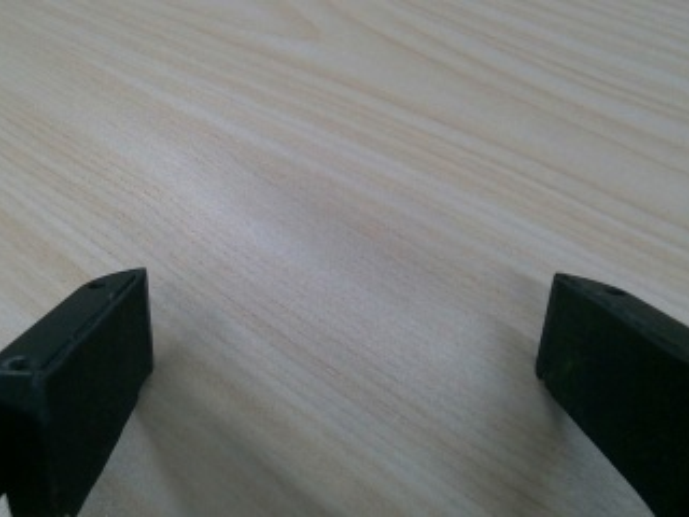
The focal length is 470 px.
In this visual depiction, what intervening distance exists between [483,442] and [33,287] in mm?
107

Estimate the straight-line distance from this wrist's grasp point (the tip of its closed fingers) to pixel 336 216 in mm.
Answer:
19

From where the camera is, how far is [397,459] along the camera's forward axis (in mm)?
95

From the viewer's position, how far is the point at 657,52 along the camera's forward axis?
0.529 ft

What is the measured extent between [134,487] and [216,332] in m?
0.035

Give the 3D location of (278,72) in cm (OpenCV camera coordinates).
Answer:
(-2.1, -5.8, 14.5)

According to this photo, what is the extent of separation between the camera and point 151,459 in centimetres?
9.0

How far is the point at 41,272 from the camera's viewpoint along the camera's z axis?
10.6cm

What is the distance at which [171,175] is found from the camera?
0.123 meters

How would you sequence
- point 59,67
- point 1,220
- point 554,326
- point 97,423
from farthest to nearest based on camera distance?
point 59,67, point 1,220, point 554,326, point 97,423

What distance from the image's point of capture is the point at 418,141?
0.136m

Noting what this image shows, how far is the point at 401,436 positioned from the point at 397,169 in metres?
0.069

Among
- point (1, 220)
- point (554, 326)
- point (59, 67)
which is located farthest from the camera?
point (59, 67)

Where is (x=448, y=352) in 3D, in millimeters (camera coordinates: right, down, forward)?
(23, 21, 107)

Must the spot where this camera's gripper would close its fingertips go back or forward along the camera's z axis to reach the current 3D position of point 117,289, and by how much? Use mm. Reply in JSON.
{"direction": "back", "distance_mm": 46}

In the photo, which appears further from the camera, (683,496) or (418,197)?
(418,197)

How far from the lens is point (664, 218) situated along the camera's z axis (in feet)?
0.424

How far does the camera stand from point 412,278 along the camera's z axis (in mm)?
115

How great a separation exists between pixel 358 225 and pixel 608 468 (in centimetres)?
7.4

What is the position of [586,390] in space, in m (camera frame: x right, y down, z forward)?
(0.040, 0.022, 0.082)

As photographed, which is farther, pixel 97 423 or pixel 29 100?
pixel 29 100

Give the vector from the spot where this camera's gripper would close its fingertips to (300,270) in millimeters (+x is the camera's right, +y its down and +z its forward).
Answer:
(-8, -4, 0)

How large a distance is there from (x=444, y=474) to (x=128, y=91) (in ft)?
0.438

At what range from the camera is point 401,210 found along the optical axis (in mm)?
124

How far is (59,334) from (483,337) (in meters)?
0.086

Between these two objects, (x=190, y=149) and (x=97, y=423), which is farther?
(x=190, y=149)

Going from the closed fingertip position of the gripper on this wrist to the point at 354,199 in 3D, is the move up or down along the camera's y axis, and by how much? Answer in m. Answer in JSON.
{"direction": "up", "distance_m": 0.022}
